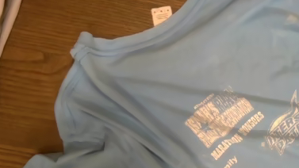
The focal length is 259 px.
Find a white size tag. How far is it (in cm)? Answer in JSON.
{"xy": [162, 13], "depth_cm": 33.4}
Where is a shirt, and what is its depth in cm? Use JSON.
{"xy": [231, 111], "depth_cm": 34.8}
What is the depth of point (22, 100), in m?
0.321
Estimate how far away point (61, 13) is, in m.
0.321
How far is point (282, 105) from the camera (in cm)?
35.5
